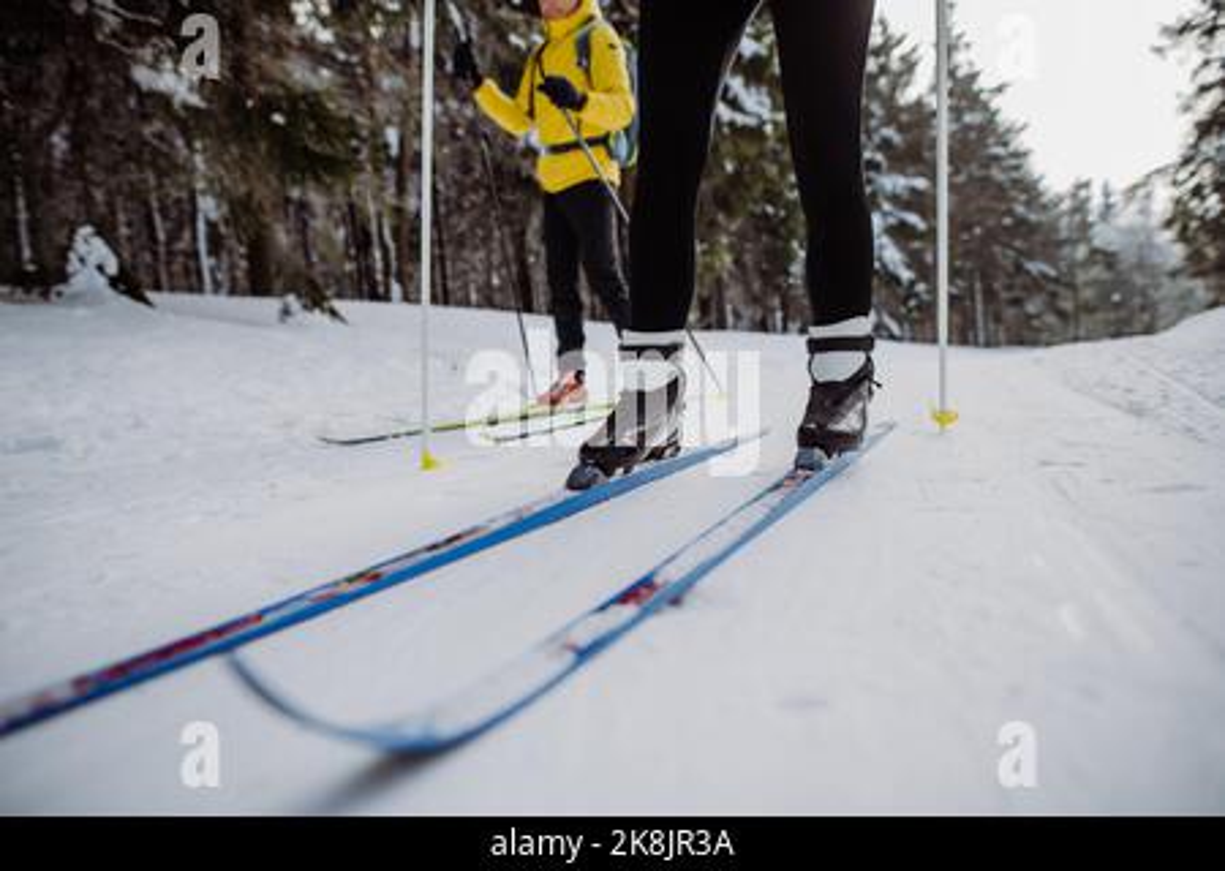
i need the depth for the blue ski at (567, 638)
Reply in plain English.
The estimated depth of the blue ski at (567, 638) from the camera is 0.96 m.
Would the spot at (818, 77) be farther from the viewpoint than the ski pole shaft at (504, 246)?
no
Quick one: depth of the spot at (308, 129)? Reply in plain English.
Relative to the camera, the spot at (308, 129) sits at a depth of 3.74 m.
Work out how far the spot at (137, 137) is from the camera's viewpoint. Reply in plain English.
From where the picture was taken, the spot at (137, 137) is about 3.60 m away.
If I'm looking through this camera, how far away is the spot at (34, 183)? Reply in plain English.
From the viewpoint of this photo, the spot at (34, 183) is 3.36 m away.
